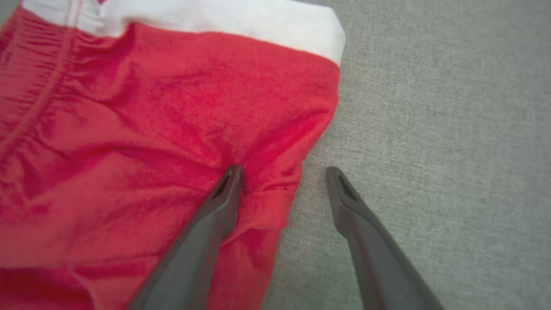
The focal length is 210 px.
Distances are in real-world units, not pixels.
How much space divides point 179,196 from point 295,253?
0.192 ft

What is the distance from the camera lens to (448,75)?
0.382 ft

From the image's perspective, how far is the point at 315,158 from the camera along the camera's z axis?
10.5 centimetres

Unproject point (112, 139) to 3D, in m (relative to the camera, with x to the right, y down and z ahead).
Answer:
(-0.080, -0.007, 0.101)

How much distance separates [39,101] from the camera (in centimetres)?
10.1

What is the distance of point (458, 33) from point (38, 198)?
0.812ft

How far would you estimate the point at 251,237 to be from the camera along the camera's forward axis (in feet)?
0.297

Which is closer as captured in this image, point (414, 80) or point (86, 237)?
point (86, 237)

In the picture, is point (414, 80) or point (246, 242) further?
point (414, 80)

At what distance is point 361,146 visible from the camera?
4.17 inches

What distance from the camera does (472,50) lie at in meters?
0.122

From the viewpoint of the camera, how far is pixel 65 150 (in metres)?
0.100

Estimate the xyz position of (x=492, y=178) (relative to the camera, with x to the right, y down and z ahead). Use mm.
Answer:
(108, 12, 100)

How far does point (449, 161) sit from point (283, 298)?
0.336 ft

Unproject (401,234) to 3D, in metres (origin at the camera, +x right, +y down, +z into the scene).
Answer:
(0.057, 0.037, 0.095)

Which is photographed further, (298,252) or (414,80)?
(414,80)

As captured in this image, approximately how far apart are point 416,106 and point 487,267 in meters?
0.082

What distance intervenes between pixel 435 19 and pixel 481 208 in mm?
116

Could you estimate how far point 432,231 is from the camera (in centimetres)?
9.5

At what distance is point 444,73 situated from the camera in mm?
117
